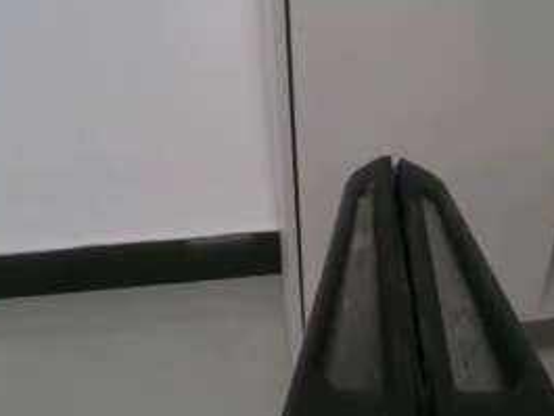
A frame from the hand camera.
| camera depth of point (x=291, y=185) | 17.4 in |
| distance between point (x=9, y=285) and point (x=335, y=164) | 16.7 in |
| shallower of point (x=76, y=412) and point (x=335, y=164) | point (x=335, y=164) |
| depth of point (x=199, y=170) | 26.3 in |
